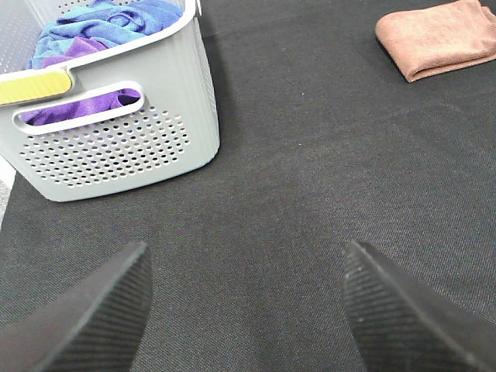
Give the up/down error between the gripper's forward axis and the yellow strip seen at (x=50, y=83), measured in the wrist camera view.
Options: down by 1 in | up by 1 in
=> up by 1 in
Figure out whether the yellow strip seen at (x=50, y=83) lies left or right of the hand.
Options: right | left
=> left
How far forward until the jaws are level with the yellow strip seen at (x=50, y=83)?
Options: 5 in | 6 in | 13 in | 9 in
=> 9 in
